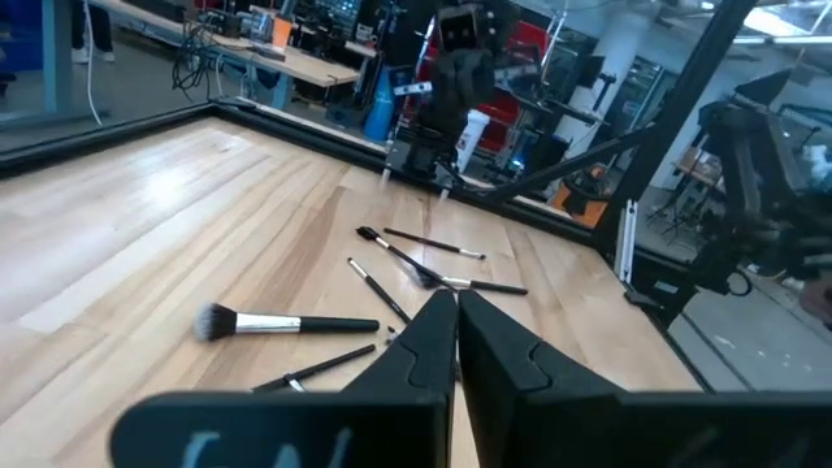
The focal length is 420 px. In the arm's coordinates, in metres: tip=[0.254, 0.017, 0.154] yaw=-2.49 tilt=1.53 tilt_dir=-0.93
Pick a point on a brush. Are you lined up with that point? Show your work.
Brush: pixel (221, 323)
Going straight down, the gripper lands: below the picture
Offset right in the picture ≈ -0.104 m
Offset up in the picture ≈ 0.155 m
Picture right, in the arm's axes = (cos(yaw), sin(yaw)) = (cos(-2.49), sin(-2.49)) = (-0.795, -0.606)
Picture up, in the arm's axes = (-sin(yaw), cos(yaw)) = (0.606, -0.795)
Move = offset right × picture right + offset up × picture up = -0.104 × (-0.795, -0.606) + 0.155 × (0.606, -0.795) = (0.177, -0.060) m
Goal = tip + move = (0.254, 0.017) + (0.177, -0.060) = (0.431, -0.043) m
Length of the move = √(0.177² + (-0.060)²) = 0.187 m
Lined up (within 0.02 m)? 0.187 ≥ 0.02, so no
